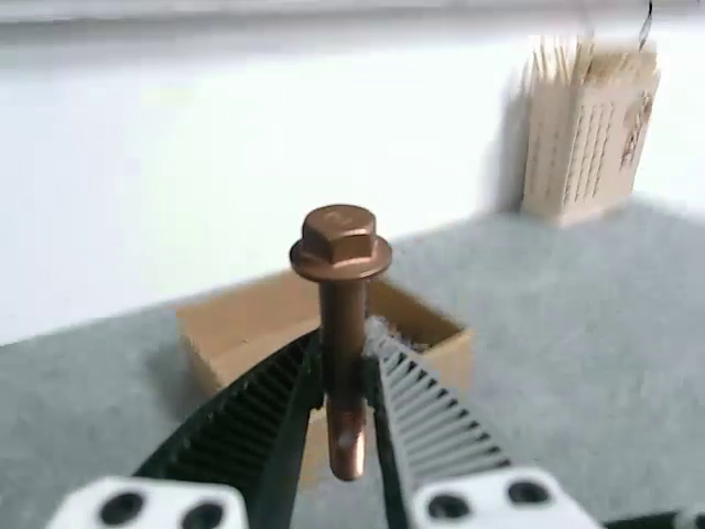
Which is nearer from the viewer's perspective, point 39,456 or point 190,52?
point 39,456

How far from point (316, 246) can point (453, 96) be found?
0.498 metres

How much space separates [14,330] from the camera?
418 mm

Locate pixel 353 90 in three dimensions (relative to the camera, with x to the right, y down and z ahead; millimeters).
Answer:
(1, -170, 487)

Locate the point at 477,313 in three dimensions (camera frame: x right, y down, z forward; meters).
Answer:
(0.111, 0.043, 0.439)

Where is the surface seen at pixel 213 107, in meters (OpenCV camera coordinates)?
(-0.120, -0.136, 0.429)

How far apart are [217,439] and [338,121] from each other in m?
0.438

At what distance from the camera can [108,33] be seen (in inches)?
14.62

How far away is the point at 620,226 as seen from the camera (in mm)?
587

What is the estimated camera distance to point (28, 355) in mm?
408

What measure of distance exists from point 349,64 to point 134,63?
0.627ft

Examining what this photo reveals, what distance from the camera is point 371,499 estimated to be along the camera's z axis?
27.7 centimetres

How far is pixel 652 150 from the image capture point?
722mm

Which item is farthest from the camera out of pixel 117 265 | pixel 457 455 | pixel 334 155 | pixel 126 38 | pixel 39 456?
pixel 334 155

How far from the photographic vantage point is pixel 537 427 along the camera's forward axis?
32.0cm

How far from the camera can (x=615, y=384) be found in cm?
35.3

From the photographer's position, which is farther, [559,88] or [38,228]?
[559,88]

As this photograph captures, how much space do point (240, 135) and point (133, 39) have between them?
0.361ft

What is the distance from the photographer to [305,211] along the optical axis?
1.678 feet

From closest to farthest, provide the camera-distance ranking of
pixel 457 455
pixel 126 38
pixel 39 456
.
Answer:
pixel 457 455 < pixel 39 456 < pixel 126 38

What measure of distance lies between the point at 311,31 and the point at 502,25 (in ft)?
0.756

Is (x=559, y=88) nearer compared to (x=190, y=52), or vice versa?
(x=190, y=52)

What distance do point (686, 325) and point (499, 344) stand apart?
15.8 cm
